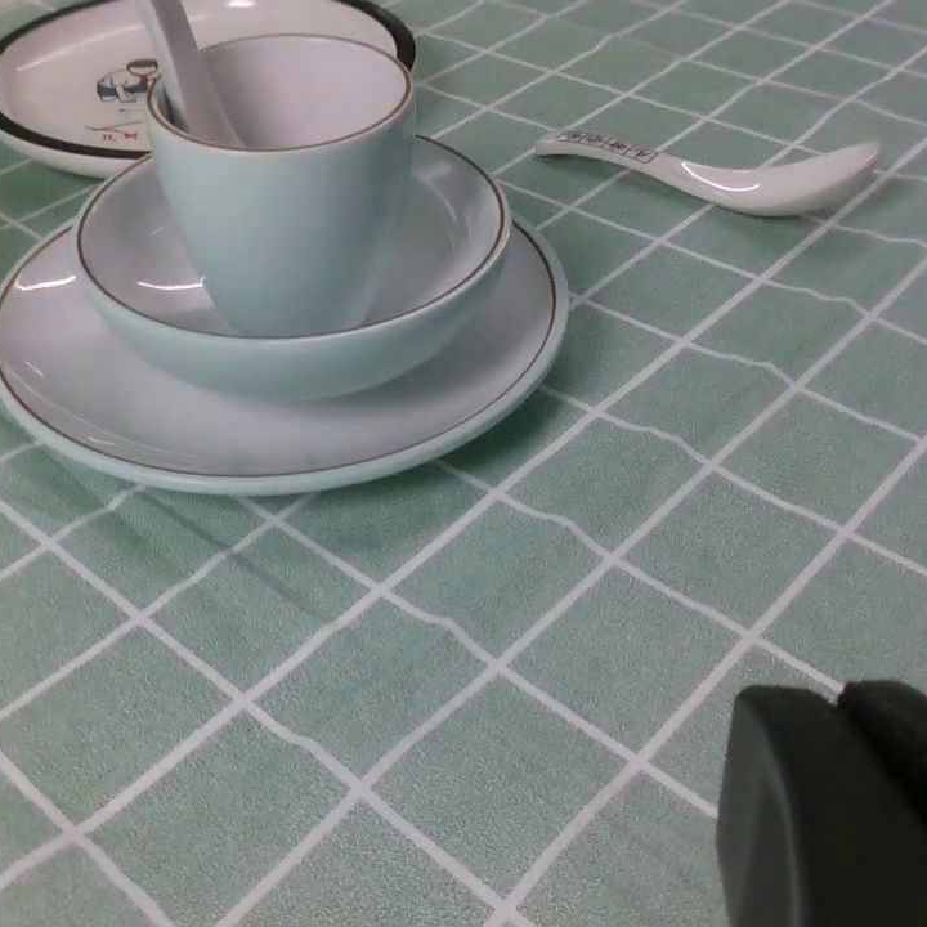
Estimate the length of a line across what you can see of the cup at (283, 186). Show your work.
Real size ≈ 6.7 cm
Edge pixels: (161, 186), (407, 186)
Apparent size = 407 - 161 = 246 px
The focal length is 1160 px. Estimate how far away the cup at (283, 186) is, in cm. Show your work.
Depth = focal length · real size / apparent size = 1160 · 6.7 / 246 = 31.6 cm
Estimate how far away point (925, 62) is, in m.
0.526
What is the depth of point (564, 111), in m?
0.503
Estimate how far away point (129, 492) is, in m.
0.330
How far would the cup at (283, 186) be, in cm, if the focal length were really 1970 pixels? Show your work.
Depth = focal length · real size / apparent size = 1970 · 6.7 / 246 = 53.7 cm
